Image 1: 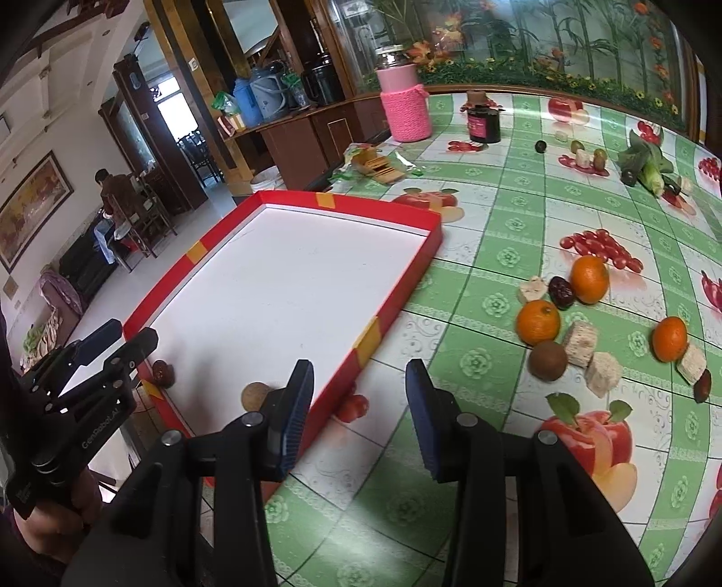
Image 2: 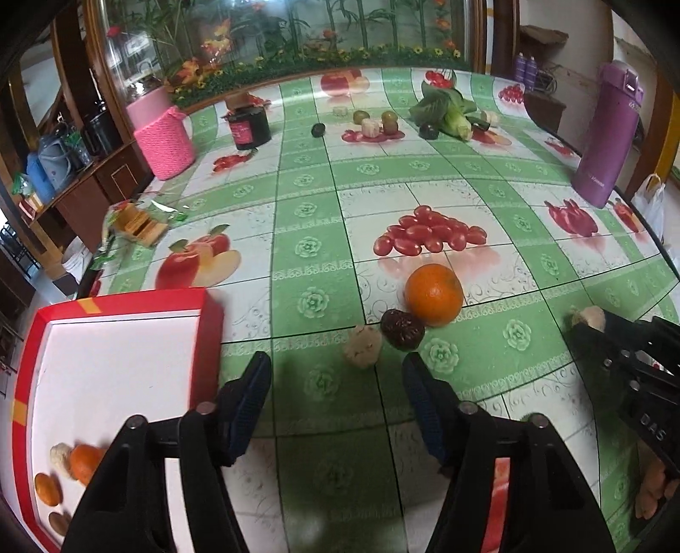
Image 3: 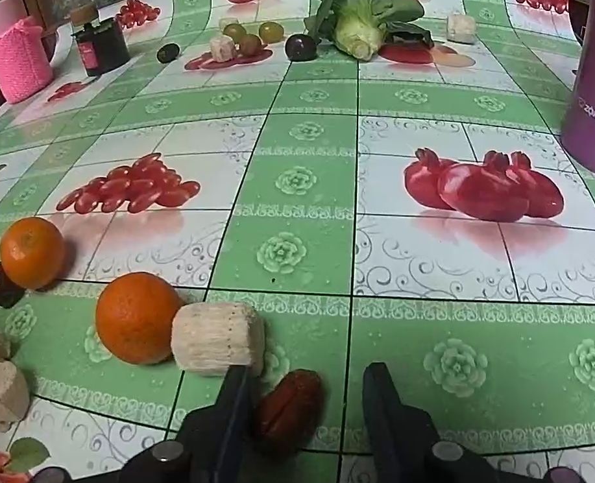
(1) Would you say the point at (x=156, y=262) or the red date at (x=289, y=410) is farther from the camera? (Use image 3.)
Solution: the point at (x=156, y=262)
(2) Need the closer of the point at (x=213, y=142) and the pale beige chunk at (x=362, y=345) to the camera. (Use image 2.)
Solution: the pale beige chunk at (x=362, y=345)
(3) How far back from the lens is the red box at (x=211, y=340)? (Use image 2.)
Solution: 13.8 centimetres
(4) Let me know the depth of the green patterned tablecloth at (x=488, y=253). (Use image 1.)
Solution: 21.5 centimetres
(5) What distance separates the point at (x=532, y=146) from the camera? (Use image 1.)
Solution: 33.4 centimetres
